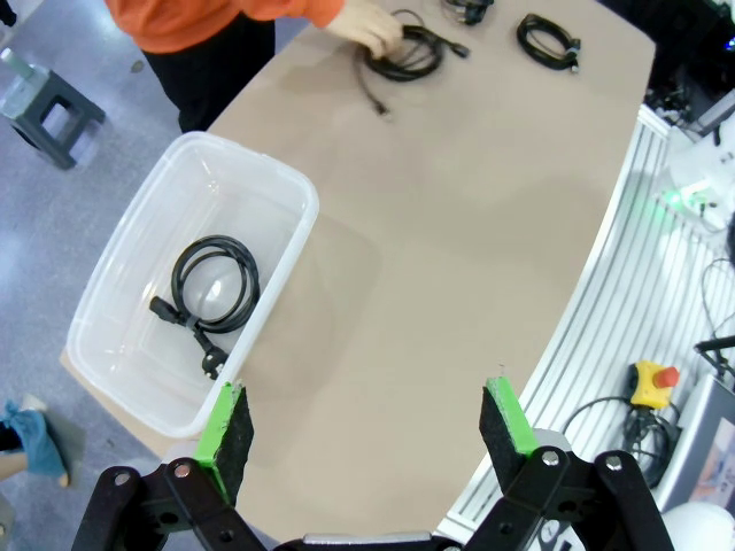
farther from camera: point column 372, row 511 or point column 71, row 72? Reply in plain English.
For point column 372, row 511 versus point column 71, row 72, the deeper object is point column 71, row 72.
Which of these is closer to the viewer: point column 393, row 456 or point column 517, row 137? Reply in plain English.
Of point column 393, row 456 and point column 517, row 137, the one in front from the camera's view is point column 393, row 456.
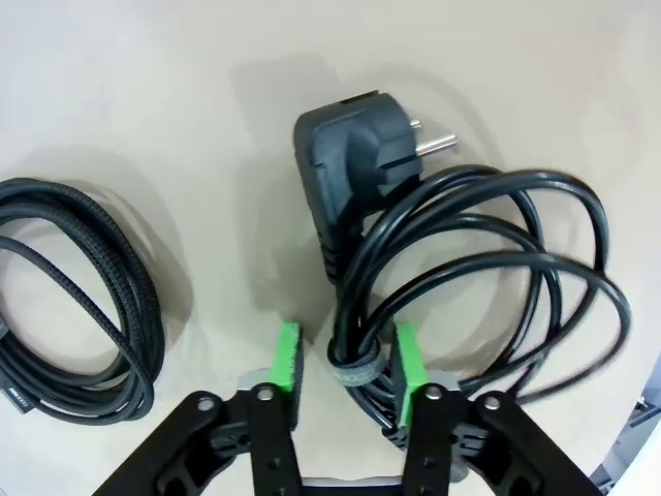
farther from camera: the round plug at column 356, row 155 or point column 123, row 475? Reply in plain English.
For the round plug at column 356, row 155 versus point column 123, row 475, the deeper object is the round plug at column 356, row 155.
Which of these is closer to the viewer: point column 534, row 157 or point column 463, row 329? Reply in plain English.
Of point column 534, row 157 and point column 463, row 329, the one in front from the camera's view is point column 534, row 157.
